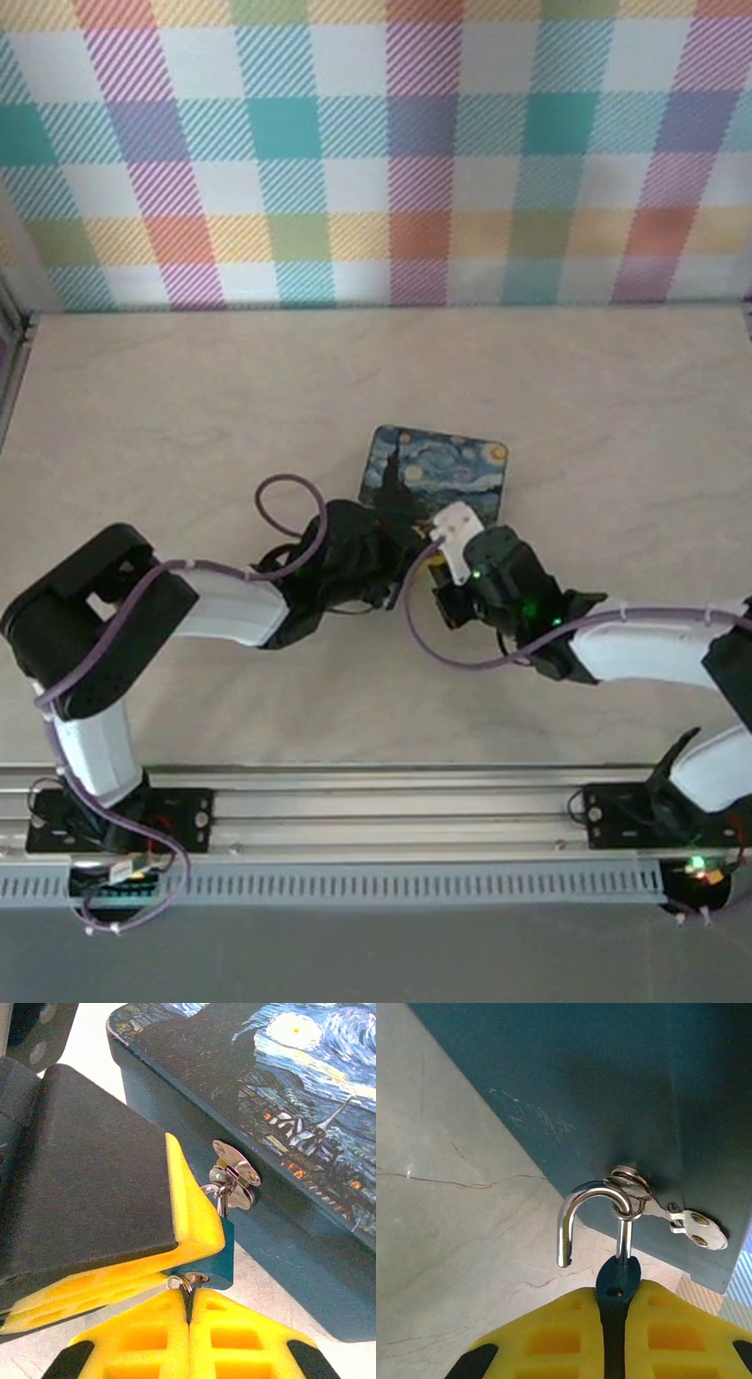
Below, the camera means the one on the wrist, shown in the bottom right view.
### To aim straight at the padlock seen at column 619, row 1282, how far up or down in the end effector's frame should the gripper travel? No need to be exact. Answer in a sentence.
To line the gripper up with the padlock seen at column 619, row 1282 in its own frame, it must move 11 mm up.

